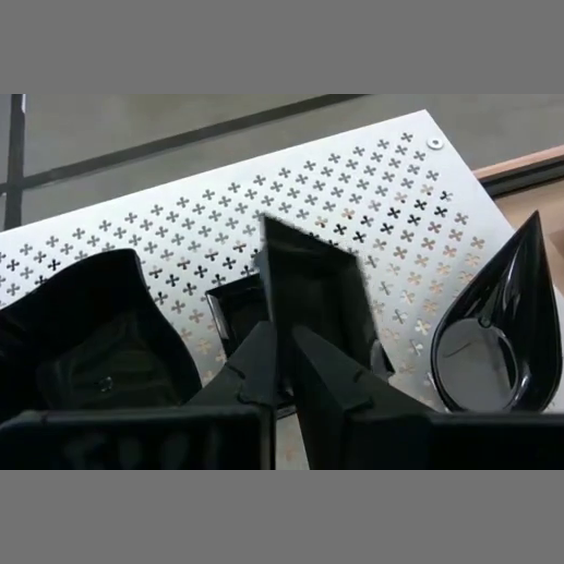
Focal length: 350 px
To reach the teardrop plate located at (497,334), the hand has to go right.
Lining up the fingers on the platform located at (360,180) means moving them 5.2 centimetres right and 3.8 centimetres up.
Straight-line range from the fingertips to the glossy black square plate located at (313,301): 4.3 centimetres.
